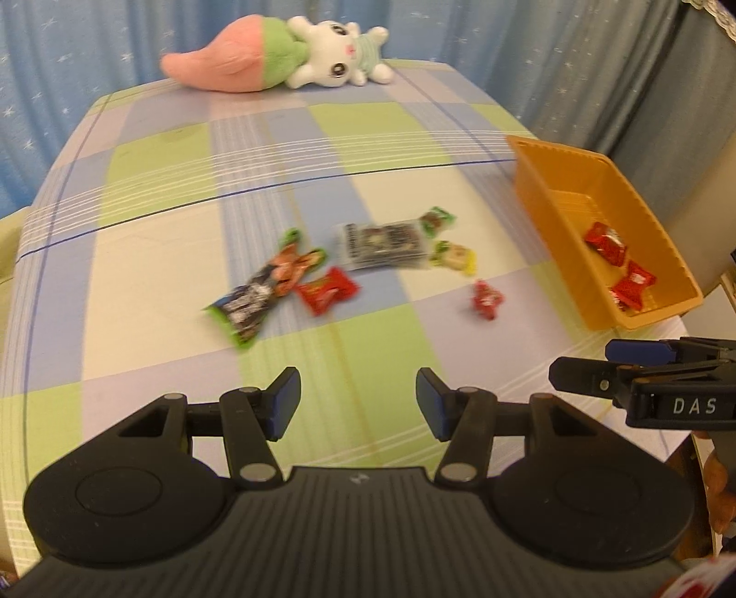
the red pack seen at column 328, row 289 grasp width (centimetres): 2.4
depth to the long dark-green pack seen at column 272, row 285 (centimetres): 26.1
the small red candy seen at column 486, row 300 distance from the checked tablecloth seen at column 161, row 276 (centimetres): 29.1
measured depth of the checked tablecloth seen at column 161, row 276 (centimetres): 27.7
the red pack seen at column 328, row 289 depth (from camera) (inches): 10.6
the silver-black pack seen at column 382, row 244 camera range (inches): 11.7
